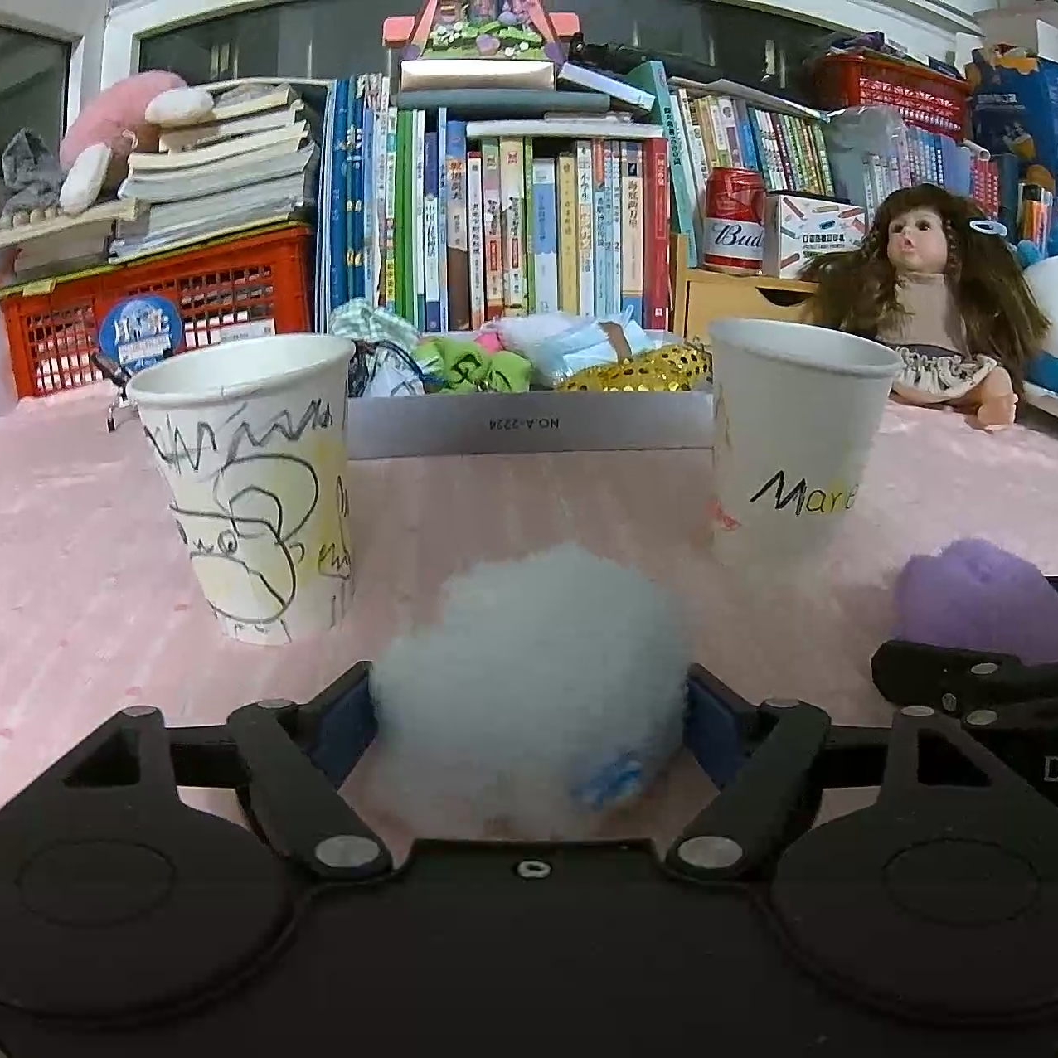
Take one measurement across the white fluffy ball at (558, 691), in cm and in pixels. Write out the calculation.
Actual span: about 6.7 cm
Edge pixels: (371, 691), (685, 691)
Span in the image = 685 - 371 = 314 px
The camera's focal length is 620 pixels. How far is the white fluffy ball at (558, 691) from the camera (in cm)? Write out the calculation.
Distance = focal length * actual span / span in the image = 620 * 6.7 / 314 = 13.2 cm
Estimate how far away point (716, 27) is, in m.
0.672
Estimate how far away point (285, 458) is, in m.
0.164
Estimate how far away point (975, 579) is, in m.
0.159
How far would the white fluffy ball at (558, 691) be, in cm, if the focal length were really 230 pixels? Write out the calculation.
Distance = focal length * actual span / span in the image = 230 * 6.7 / 314 = 4.9 cm
